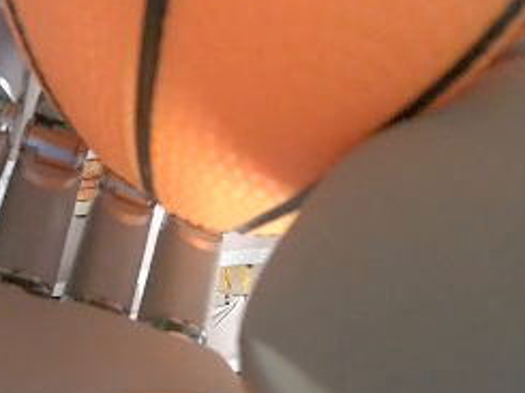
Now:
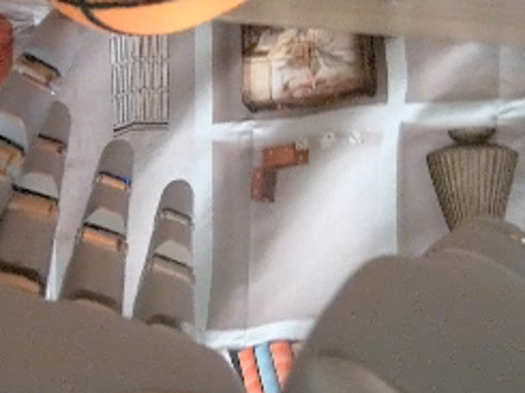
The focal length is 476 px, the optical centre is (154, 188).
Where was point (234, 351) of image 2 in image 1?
hidden
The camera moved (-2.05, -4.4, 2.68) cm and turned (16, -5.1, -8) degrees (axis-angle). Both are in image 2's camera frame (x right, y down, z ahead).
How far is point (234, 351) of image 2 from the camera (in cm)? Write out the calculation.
In image 1: hidden, so can't triangulate
Depth by eye ≈ 48.3 cm
